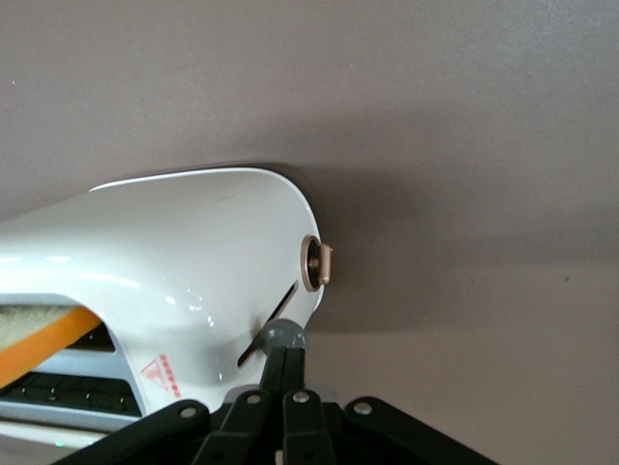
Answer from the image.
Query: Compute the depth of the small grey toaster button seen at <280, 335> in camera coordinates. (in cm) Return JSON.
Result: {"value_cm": 17.4}
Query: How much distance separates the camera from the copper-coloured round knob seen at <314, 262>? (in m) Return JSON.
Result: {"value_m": 0.257}
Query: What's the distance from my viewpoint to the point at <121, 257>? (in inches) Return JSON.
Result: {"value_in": 6.2}
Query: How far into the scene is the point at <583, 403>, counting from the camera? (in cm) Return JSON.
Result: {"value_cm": 28.9}
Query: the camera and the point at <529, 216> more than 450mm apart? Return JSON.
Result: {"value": false}
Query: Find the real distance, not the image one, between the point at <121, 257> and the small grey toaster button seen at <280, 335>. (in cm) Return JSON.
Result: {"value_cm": 7.8}
